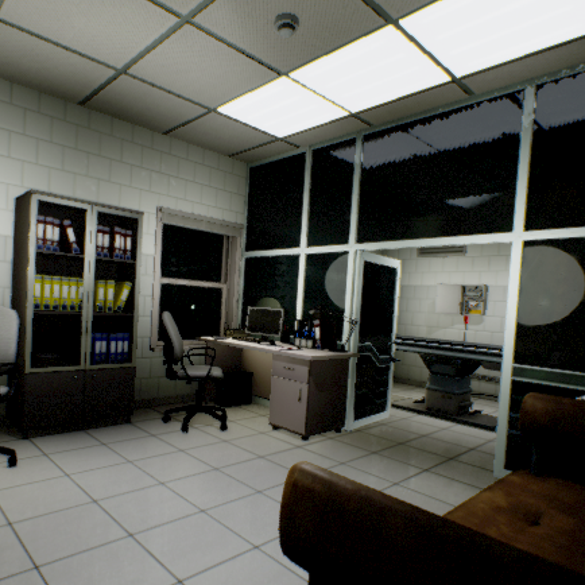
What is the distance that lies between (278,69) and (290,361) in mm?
2651

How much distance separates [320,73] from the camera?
3.78 m

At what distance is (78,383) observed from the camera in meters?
3.87

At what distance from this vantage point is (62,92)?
4100 millimetres

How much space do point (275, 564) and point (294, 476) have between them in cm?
150

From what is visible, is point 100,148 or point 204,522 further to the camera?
point 100,148

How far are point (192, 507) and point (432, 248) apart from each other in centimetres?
667

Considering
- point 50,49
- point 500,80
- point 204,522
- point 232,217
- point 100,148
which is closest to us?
point 204,522

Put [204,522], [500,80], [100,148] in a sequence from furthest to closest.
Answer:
[100,148]
[500,80]
[204,522]

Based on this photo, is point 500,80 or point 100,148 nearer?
point 500,80

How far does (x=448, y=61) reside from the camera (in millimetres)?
3615

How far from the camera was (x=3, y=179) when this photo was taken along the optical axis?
3870mm

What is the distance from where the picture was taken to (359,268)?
4.80 metres

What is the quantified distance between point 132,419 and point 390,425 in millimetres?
2974

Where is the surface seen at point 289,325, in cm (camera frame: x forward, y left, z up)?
(548, 7, -43)

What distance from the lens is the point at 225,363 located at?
18.4 ft

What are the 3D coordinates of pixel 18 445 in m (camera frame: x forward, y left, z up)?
(3.39, 2.37, -1.32)

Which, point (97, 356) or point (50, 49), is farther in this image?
point (97, 356)

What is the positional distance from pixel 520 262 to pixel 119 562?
3634 millimetres

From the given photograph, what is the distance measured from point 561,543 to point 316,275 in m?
3.85

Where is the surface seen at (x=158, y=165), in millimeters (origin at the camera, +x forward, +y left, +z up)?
(5116, 1628, 1514)

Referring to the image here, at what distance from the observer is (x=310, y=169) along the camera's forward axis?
539cm

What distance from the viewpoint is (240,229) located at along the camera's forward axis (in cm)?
607
